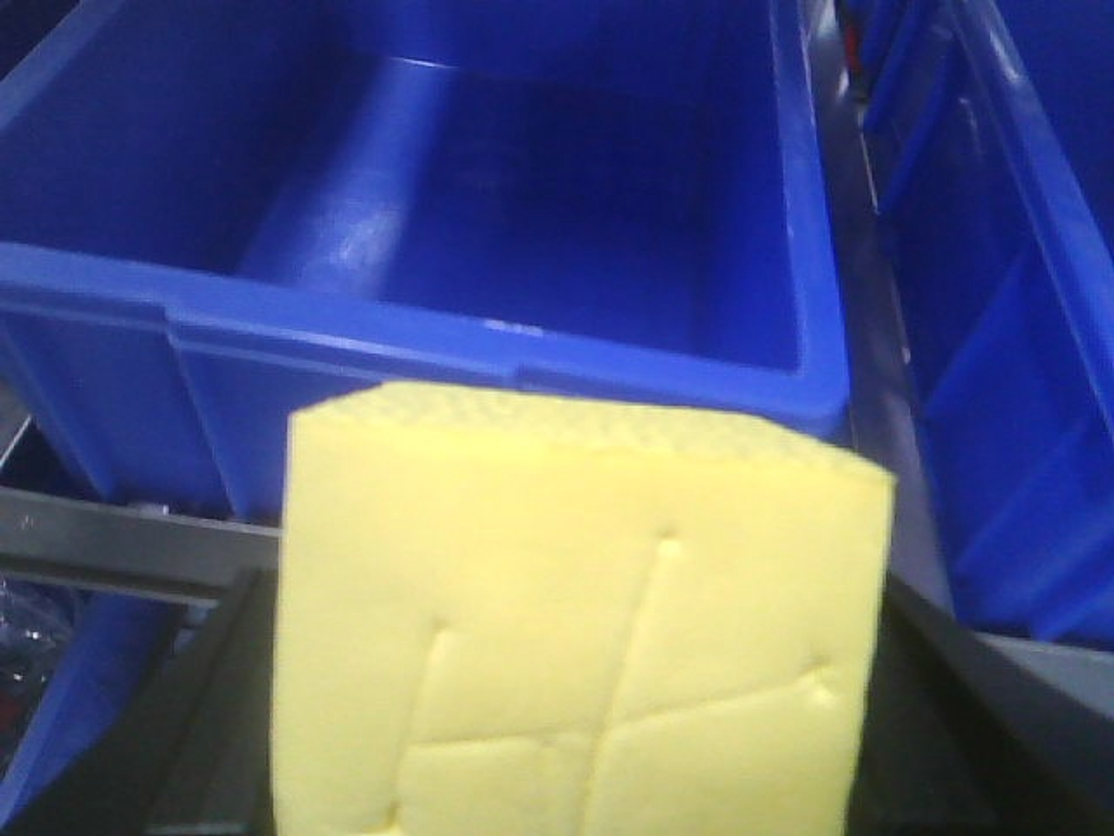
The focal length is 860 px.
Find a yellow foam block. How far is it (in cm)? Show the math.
Location: (570, 617)
Edges: (280, 604), (871, 649)
Size in the image = sqrt((871 - 280)^2 + (649 - 604)^2) = 593 px
Actual size ≈ 5.7 cm
Distance = focal length * actual size / size in the image = 860 * 5.7 / 593 = 8.3 cm
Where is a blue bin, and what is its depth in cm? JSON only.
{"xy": [275, 208], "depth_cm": 58.7}
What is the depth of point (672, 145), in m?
0.68
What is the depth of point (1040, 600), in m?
0.38
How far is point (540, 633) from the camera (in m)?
0.08
